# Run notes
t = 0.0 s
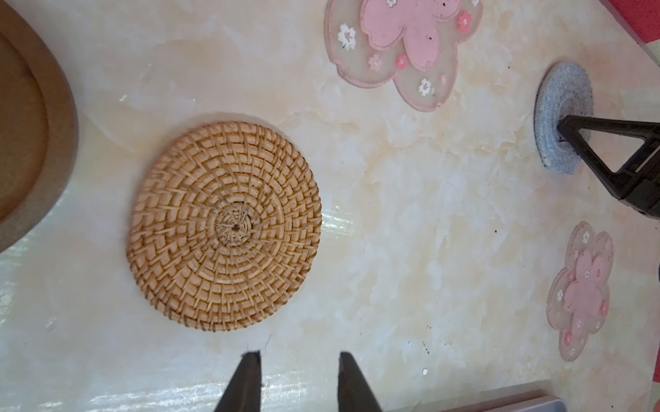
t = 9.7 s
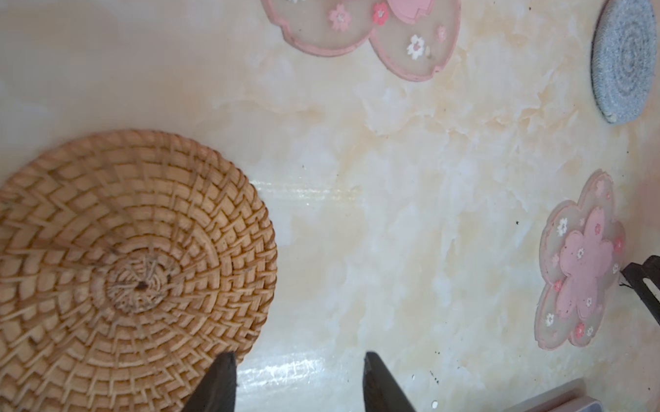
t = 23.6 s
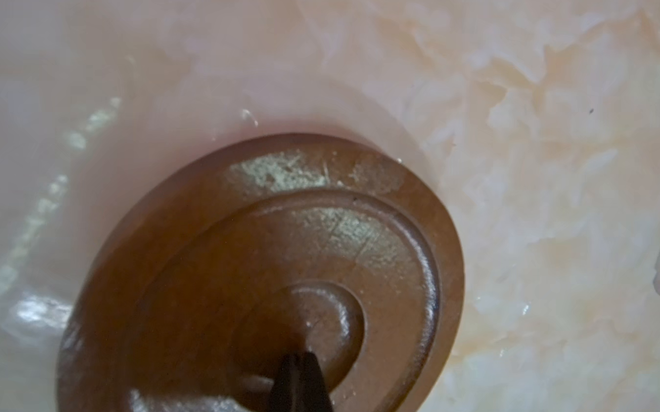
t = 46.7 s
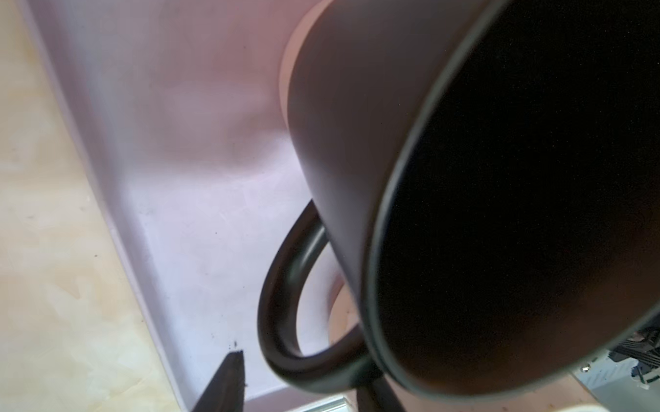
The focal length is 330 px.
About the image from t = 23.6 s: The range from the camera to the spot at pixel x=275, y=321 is 3.3 inches.
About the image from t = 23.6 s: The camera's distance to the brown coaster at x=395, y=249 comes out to 3.6 inches.
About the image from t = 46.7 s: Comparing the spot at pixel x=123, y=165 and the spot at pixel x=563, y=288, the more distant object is the spot at pixel x=123, y=165.
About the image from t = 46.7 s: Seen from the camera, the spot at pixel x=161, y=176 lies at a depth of 5.1 inches.
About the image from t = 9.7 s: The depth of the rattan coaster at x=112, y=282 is 4.4 inches.
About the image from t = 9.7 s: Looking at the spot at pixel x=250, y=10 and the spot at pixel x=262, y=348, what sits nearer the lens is the spot at pixel x=250, y=10.
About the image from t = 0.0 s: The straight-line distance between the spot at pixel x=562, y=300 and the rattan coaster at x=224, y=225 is 15.9 inches.
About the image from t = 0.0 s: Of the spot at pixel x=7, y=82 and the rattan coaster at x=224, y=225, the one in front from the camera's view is the spot at pixel x=7, y=82.
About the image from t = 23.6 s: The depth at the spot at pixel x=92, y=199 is 2.6 inches.
